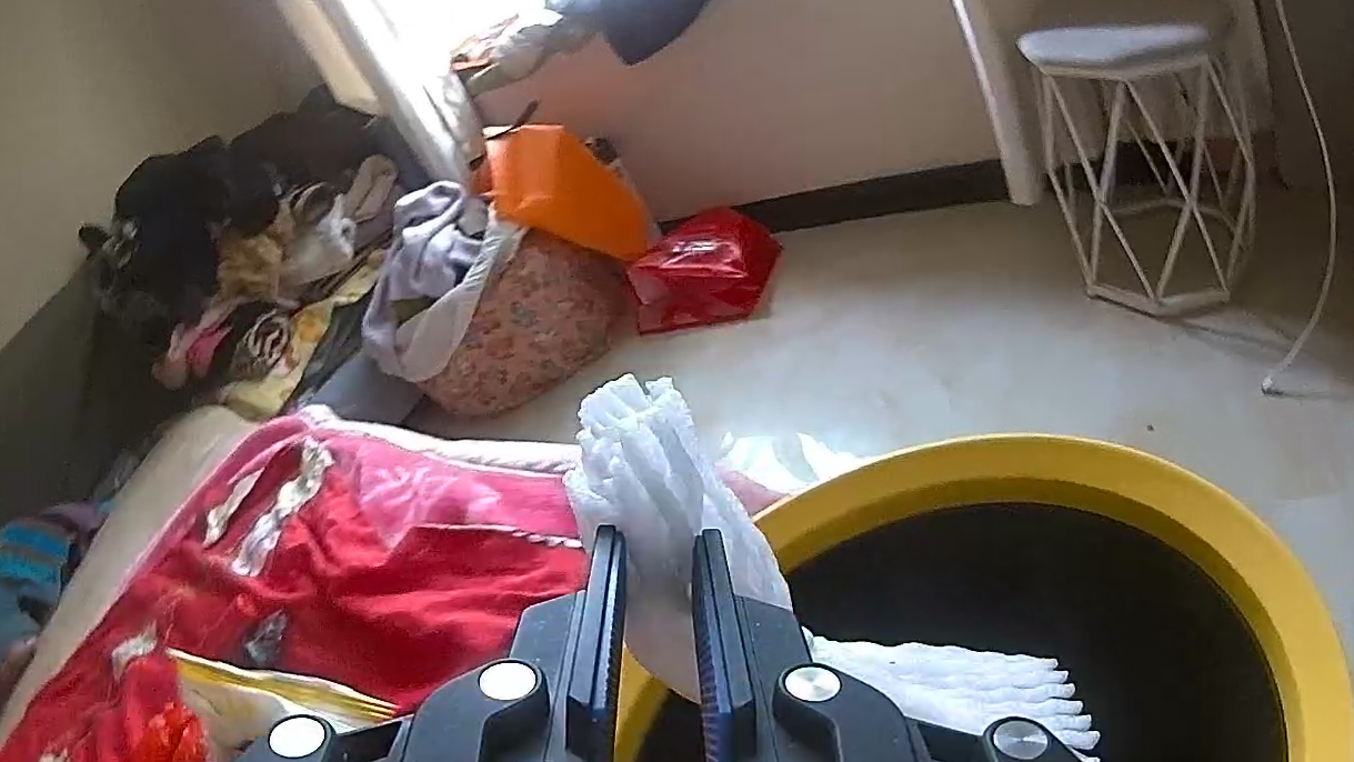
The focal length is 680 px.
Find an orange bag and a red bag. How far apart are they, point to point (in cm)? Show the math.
Orange bag: at (564, 187), depth: about 151.5 cm
Red bag: at (703, 270), depth: about 149.0 cm
Offset in the image plane: about 37.4 cm
Depth offset = 151.5 - 149.0 = 2.5 cm
Total distance = sqrt(offset in the image plane^2 + depth offset^2) = sqrt(37.4^2 + 2.5^2) = 37.5 cm
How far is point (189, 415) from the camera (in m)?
1.55
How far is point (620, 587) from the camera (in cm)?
10.7
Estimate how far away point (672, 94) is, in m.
1.51
